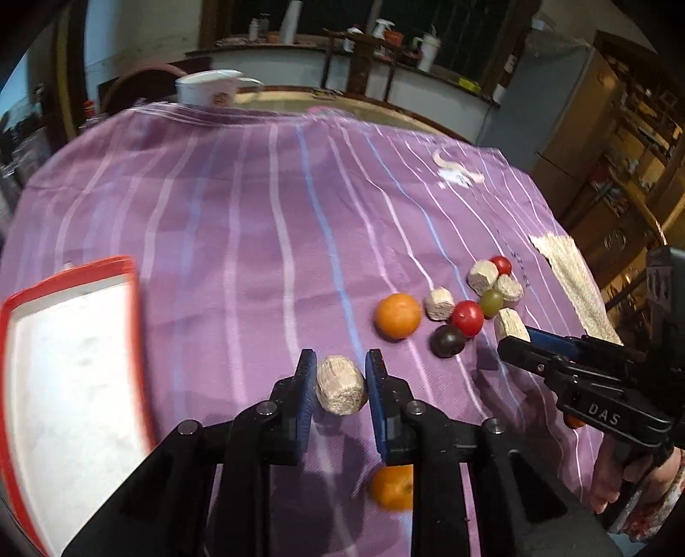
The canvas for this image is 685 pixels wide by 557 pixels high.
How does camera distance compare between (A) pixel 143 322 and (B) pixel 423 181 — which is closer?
(A) pixel 143 322

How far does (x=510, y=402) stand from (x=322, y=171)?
1.059ft

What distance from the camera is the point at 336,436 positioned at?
149 mm

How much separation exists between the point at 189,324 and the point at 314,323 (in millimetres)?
94

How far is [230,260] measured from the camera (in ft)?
0.67

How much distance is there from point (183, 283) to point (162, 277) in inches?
0.93

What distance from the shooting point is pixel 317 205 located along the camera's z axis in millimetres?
267

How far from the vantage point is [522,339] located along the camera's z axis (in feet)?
0.49

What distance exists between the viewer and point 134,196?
0.679ft

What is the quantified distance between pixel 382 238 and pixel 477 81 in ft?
5.93

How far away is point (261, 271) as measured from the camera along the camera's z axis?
0.671 ft

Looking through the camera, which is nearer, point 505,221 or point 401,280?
point 401,280

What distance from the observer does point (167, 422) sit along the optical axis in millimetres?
126

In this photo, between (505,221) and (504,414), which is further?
(505,221)

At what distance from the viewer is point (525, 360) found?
140 millimetres

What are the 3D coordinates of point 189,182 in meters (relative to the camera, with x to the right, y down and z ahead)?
(-0.175, -0.123, 0.251)

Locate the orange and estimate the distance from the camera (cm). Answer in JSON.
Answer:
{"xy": [397, 315], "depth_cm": 18.3}

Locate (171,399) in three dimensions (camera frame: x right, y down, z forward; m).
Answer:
(-0.112, 0.073, 0.135)
